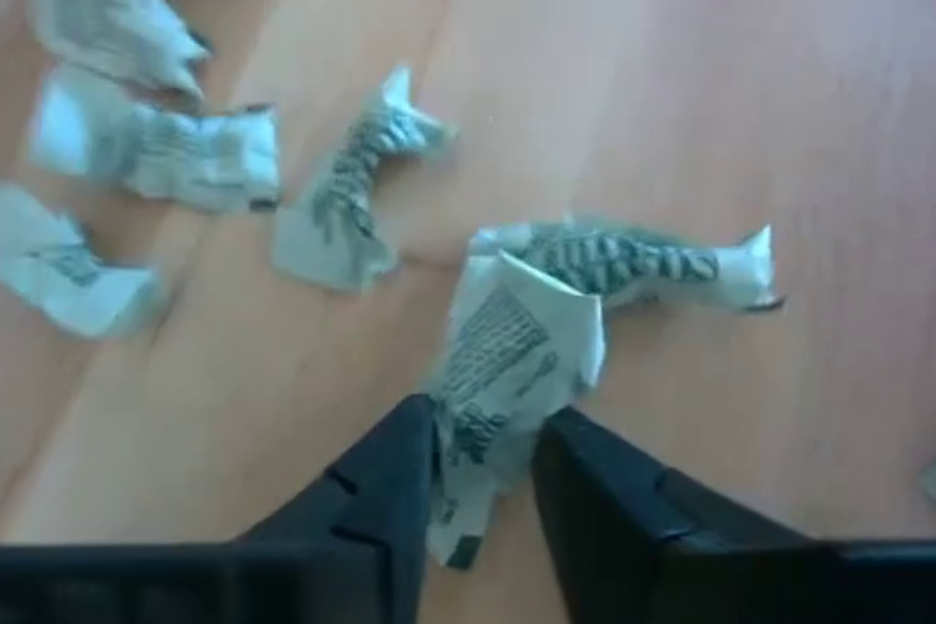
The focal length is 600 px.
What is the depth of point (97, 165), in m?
0.13
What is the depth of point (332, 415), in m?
0.12
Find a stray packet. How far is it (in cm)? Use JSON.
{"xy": [101, 300], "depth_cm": 11.5}
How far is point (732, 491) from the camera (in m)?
0.10
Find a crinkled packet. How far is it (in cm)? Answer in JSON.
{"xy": [197, 161], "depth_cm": 13.1}
